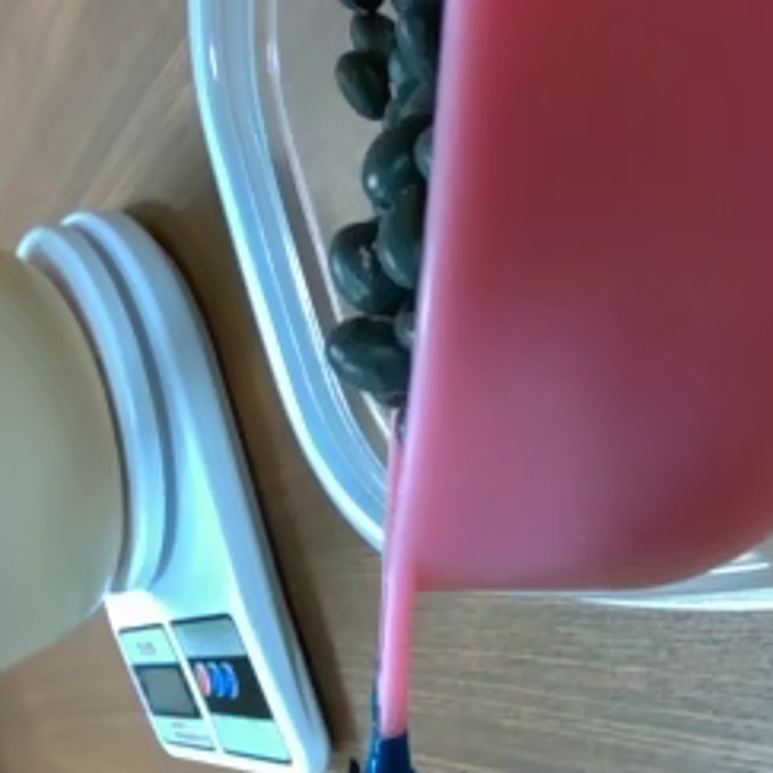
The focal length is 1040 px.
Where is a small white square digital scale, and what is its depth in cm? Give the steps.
Pixel: (198, 612)
Edges: (79, 214), (247, 771)
Size in pixels = √((247 - 79)² + (771 - 214)²) = 582 px
True size ≈ 21.1 cm
Distance = focal length × true size / size in pixels = 1040 × 21.1 / 582 = 37.7 cm
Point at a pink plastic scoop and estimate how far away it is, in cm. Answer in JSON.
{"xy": [707, 27], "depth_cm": 6.8}
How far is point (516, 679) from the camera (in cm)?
25.6
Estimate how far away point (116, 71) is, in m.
0.382
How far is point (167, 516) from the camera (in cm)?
35.6
